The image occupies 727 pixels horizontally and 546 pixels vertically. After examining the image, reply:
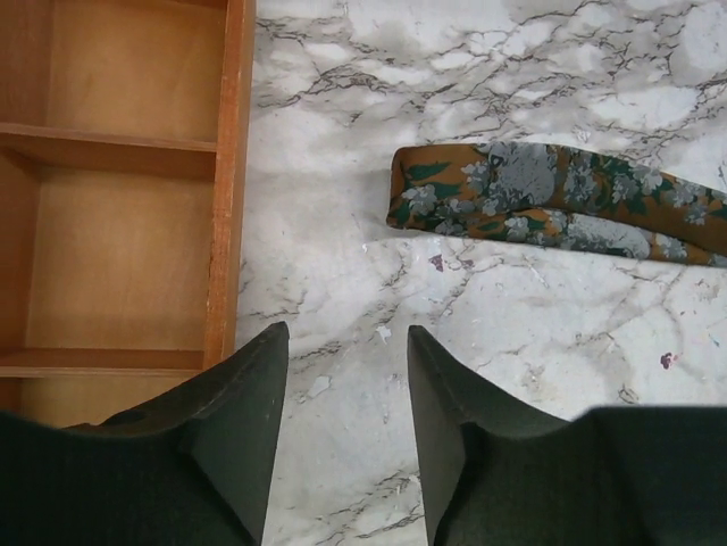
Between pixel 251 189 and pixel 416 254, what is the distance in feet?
0.290

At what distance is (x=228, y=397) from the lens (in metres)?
0.087

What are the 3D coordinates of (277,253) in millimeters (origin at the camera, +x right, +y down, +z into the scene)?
(-44, -12, 217)

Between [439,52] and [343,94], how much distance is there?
5.9cm

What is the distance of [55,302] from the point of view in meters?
0.196

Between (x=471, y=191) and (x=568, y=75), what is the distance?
120 millimetres

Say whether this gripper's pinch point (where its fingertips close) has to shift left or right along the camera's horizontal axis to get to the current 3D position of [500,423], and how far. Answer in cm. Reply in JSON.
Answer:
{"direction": "right", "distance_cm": 2.8}

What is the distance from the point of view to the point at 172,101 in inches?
8.10

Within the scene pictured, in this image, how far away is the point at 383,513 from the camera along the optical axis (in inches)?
8.78

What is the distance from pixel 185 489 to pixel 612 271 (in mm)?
255

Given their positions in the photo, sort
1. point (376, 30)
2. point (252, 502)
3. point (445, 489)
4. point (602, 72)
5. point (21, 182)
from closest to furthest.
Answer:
point (445, 489) → point (252, 502) → point (21, 182) → point (376, 30) → point (602, 72)

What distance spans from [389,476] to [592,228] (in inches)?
6.78

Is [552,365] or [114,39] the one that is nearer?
[114,39]

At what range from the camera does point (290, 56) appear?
22.2 centimetres

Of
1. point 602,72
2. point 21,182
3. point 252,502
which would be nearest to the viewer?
point 252,502

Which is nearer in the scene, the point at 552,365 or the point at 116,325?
the point at 116,325

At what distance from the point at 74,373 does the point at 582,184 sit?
246 millimetres

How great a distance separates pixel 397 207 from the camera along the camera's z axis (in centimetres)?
19.8

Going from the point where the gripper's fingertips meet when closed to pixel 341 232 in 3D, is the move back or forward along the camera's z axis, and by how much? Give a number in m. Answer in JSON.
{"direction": "forward", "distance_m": 0.074}

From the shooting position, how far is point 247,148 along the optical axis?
0.708 feet

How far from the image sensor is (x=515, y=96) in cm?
24.6

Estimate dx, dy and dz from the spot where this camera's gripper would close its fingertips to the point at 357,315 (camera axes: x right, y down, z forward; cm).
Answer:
(0.2, 0.0, 7.5)

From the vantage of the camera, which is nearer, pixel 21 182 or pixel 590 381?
pixel 21 182

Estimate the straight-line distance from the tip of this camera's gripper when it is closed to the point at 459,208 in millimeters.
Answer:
83

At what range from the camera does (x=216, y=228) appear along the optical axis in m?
0.165

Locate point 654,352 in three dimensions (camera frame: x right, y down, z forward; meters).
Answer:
(0.168, 0.043, 0.258)

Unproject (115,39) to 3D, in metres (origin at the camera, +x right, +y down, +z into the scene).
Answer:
(-0.115, -0.109, 0.201)
